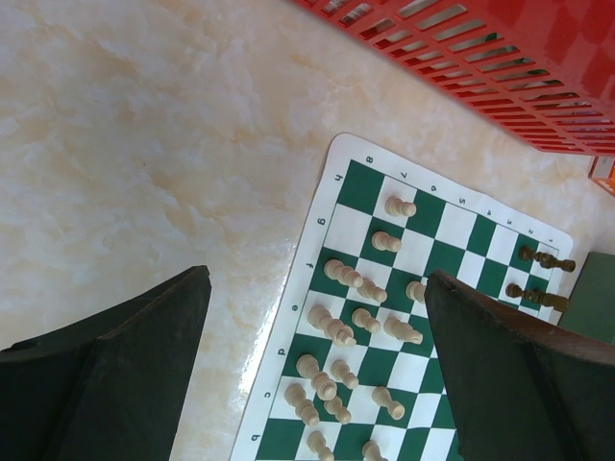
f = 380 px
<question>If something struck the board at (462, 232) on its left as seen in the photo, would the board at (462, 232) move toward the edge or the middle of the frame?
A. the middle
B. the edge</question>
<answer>B</answer>
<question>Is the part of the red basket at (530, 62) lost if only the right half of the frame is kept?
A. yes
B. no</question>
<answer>B</answer>
